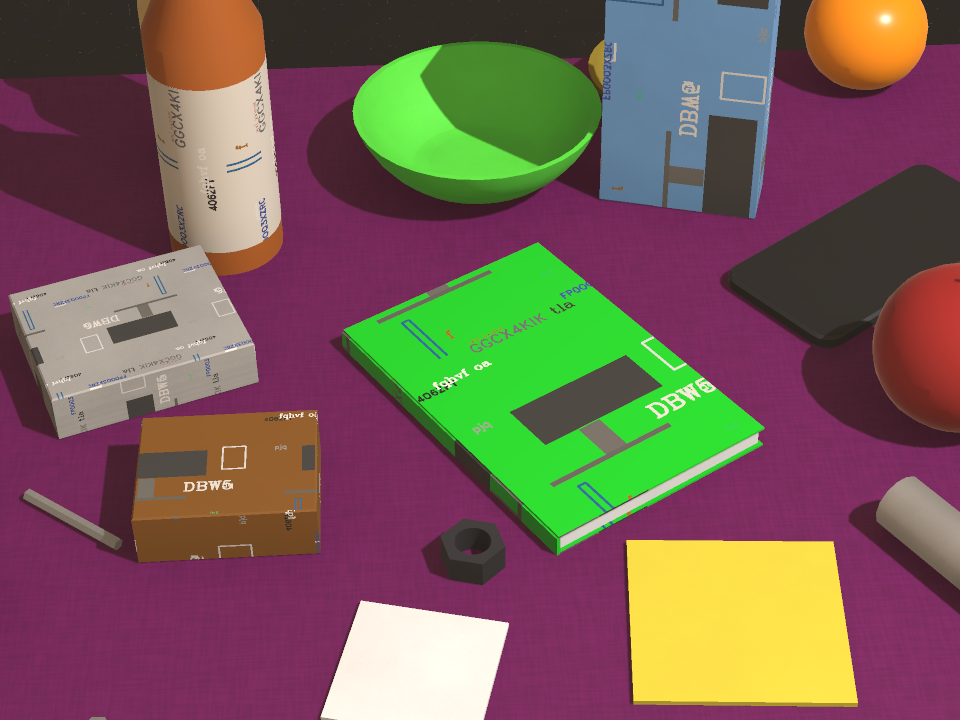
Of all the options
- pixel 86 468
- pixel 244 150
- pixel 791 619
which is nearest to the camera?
pixel 791 619

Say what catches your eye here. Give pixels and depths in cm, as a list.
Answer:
- phone (855, 257): 104.3 cm
- box (228, 486): 89.1 cm

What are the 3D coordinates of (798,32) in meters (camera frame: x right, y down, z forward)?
(0.223, -0.230, 1.400)

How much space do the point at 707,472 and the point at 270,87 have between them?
40.7 cm

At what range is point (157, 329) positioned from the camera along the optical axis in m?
0.979

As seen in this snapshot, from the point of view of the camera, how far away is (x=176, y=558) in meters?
0.894

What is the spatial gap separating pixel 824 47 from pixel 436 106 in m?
0.226

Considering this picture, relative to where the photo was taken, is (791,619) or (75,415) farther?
(75,415)

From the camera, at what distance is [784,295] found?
1020mm

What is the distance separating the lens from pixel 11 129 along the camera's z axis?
1159 mm

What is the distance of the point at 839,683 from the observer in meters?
0.834

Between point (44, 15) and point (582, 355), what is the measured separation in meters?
0.567

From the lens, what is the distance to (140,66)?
4.572 feet

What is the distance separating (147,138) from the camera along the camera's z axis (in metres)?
1.150

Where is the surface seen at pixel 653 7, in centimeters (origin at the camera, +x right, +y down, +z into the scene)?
(8.8, -17.9, 101.3)

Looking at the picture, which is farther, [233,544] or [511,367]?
[511,367]

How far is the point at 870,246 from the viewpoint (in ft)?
3.446
